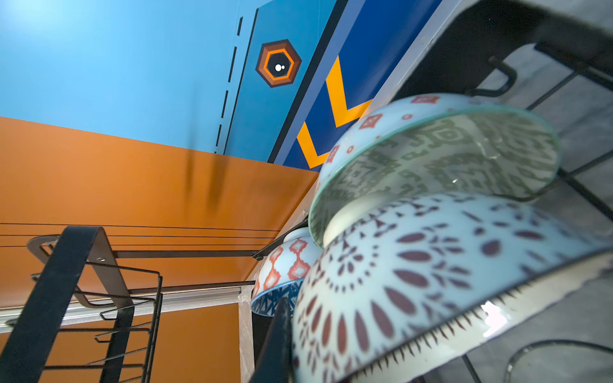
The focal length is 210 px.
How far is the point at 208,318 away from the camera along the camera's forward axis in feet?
2.34

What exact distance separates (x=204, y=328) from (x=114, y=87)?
722mm

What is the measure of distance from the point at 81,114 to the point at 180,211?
195mm

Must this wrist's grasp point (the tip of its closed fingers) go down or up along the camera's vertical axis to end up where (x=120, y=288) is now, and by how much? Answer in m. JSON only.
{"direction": "down", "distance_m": 0.050}

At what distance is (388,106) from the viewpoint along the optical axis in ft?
0.33

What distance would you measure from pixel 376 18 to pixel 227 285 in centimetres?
79.1

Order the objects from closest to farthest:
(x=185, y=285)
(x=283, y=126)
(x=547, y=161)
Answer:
(x=547, y=161) → (x=283, y=126) → (x=185, y=285)

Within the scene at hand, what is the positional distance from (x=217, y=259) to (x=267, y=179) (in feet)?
1.06

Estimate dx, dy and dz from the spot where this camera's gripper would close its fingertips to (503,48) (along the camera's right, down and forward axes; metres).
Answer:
(0.112, -0.120, 0.022)

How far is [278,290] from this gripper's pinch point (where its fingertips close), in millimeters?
89

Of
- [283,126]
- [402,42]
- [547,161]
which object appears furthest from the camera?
[283,126]

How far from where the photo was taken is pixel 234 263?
0.61m

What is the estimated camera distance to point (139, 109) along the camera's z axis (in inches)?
9.17

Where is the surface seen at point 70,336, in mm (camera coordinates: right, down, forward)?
(-604, 373, 566)

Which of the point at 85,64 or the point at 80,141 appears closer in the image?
the point at 85,64

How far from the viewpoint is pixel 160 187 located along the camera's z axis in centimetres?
32.7

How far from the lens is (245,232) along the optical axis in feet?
1.59

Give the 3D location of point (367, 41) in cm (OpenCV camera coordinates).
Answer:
(7.1, -14.1, 22.4)

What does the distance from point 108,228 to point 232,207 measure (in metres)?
0.21

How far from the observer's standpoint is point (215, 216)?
416mm

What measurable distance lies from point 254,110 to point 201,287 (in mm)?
656

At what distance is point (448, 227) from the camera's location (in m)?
0.05

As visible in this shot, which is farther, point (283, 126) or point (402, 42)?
point (283, 126)

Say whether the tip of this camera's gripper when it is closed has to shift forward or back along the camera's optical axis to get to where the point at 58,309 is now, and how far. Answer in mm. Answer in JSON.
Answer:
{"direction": "forward", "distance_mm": 20}

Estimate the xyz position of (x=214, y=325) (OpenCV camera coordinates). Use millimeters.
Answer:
(-281, 431, 710)

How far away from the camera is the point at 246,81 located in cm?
23.2

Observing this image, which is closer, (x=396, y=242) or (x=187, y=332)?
(x=396, y=242)
